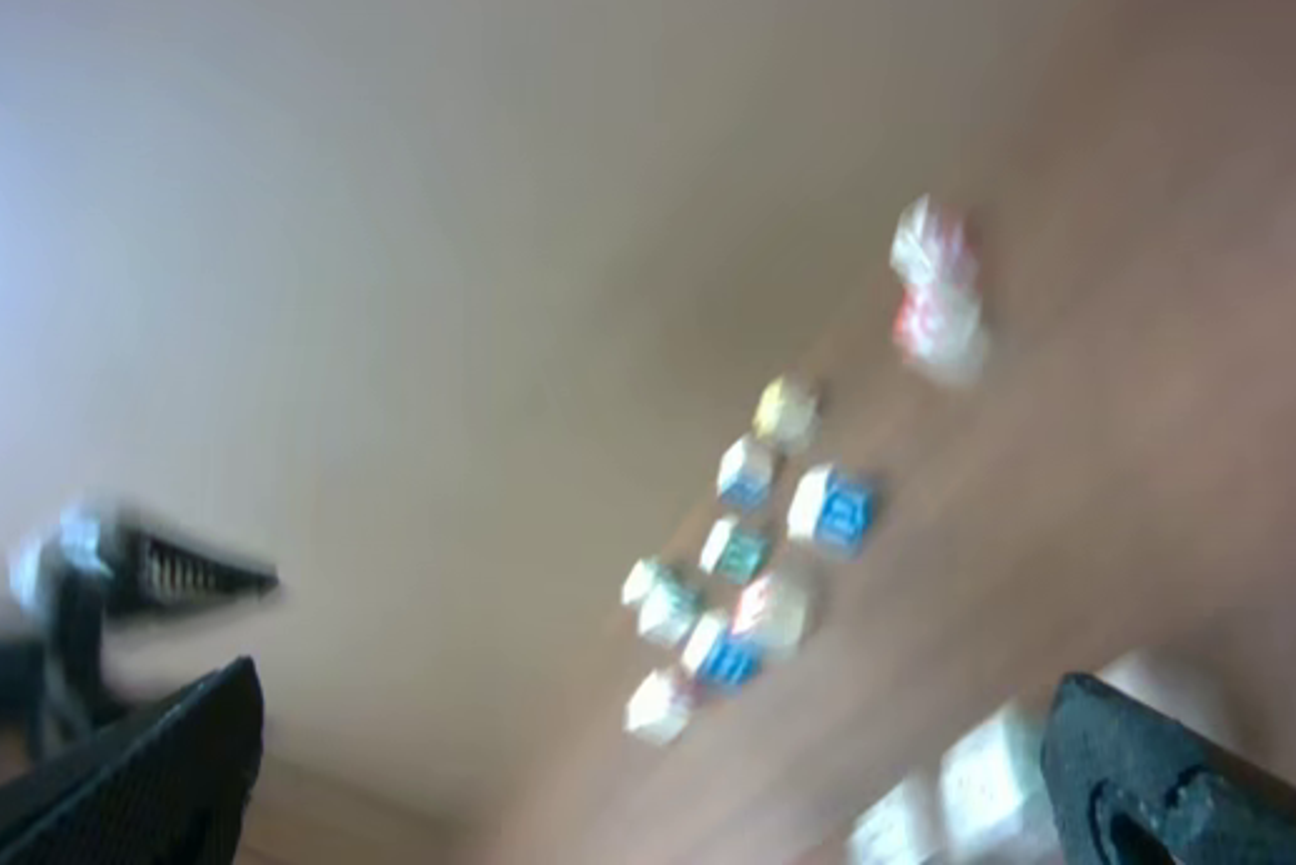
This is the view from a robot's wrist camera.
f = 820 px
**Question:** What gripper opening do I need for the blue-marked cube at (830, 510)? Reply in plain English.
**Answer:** I'd put it at 4.3 cm.

